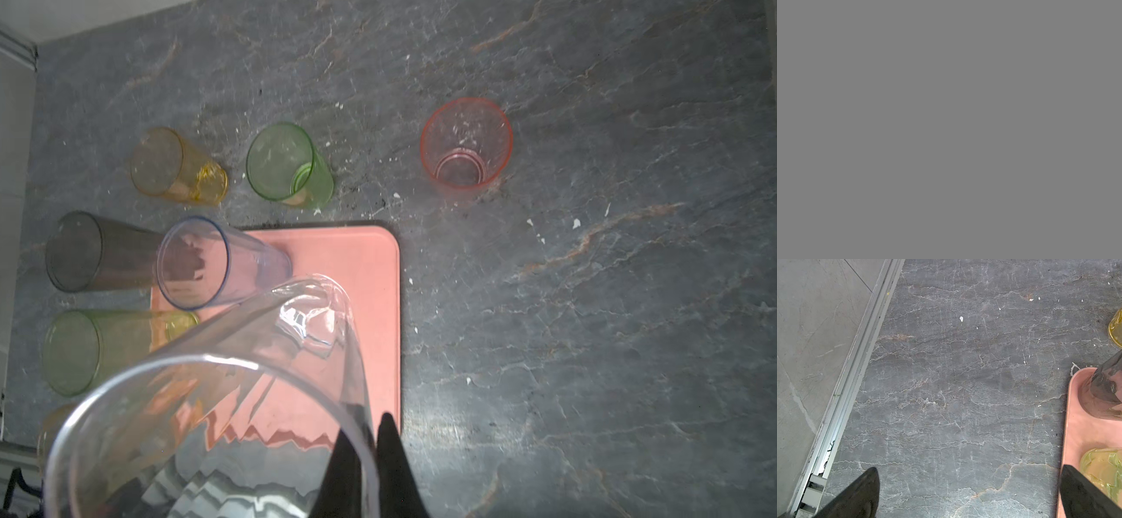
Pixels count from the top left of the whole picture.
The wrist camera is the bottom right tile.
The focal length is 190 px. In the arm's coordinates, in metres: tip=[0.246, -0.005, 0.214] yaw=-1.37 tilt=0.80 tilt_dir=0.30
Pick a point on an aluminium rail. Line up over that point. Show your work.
Aluminium rail: at (862, 355)
Where the gripper would land: (982, 453)
Offset right in the picture ≈ -0.226 m
Offset up in the picture ≈ 0.164 m
Picture right, in the arm's axes = (cos(yaw), sin(yaw)) = (cos(-1.37), sin(-1.37)) = (0.199, -0.980)
Picture up, in the arm's axes = (-sin(yaw), cos(yaw)) = (0.980, 0.199)
Move = offset right × picture right + offset up × picture up = -0.226 × (0.199, -0.980) + 0.164 × (0.980, 0.199) = (0.116, 0.254) m
New position = tip + move = (0.246, -0.005) + (0.116, 0.254) = (0.362, 0.249) m
Distance to move = √(0.116² + 0.254²) = 0.279 m
Already lined up (within 0.02 m)? 0.279 ≥ 0.02, so no
